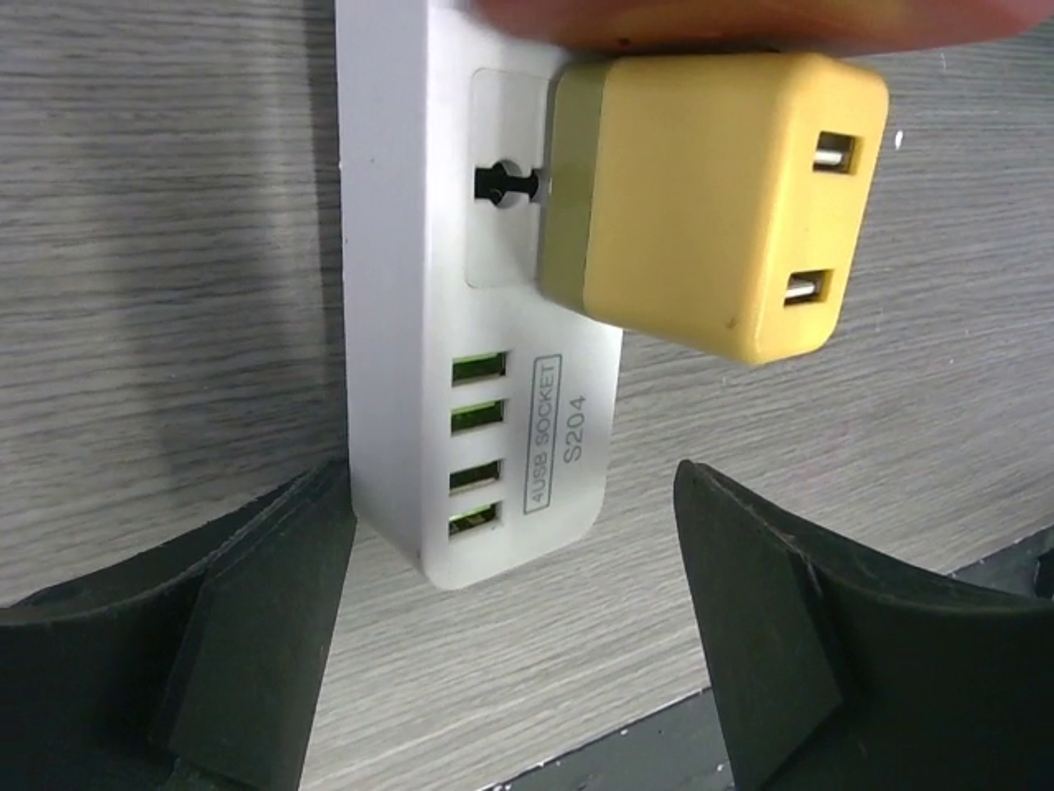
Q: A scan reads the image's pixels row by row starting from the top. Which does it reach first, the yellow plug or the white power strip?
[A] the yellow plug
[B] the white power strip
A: [A] the yellow plug
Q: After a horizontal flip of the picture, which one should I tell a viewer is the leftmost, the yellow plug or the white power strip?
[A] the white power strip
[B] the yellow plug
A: [B] the yellow plug
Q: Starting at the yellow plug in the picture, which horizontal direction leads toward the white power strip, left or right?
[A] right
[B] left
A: [B] left
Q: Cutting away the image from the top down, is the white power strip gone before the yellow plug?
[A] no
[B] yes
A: [A] no
